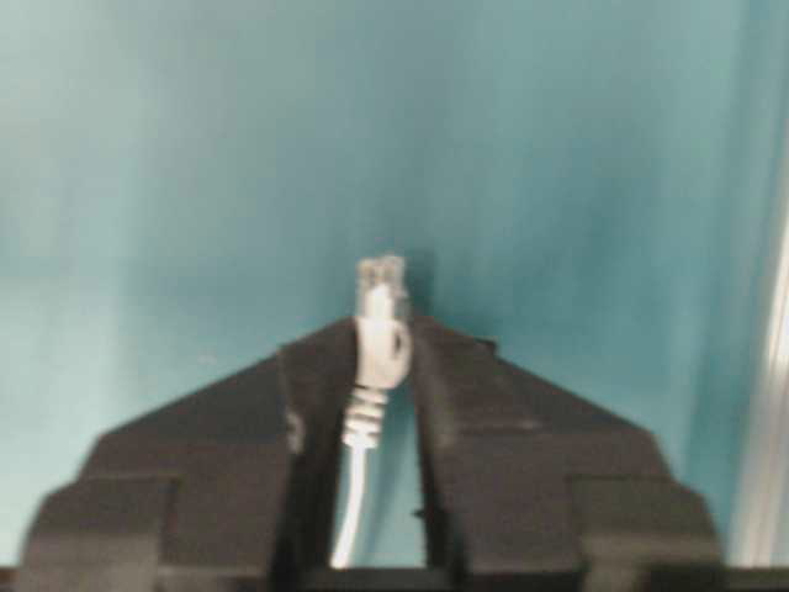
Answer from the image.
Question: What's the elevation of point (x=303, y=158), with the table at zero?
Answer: 0.000 m.

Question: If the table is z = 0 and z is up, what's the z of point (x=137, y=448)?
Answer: 0.107 m.

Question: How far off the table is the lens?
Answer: 0.173 m.

